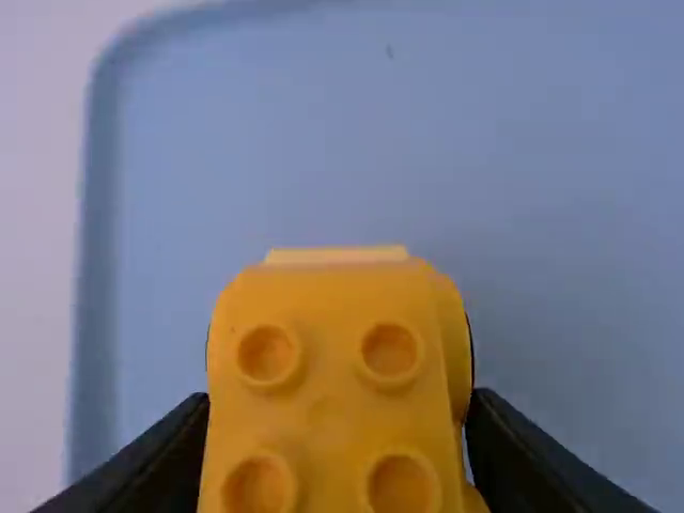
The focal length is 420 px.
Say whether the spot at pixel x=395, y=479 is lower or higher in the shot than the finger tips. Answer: lower
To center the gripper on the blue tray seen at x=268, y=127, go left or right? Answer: left
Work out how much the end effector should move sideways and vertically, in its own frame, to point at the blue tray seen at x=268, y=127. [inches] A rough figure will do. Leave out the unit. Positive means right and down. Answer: -1, -2
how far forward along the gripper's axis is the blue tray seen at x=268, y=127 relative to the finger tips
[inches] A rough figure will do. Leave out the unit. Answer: 4
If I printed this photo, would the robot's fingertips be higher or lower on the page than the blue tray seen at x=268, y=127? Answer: lower
